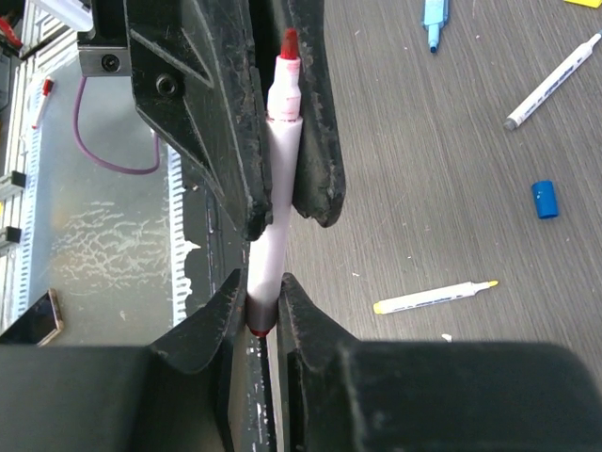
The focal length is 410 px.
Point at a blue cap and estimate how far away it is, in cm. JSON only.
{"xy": [544, 187], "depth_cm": 34.6}
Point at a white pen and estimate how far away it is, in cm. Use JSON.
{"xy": [582, 52], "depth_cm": 35.9}
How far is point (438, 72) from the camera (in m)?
0.431
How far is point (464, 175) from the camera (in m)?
0.396
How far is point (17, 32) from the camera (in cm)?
102.4
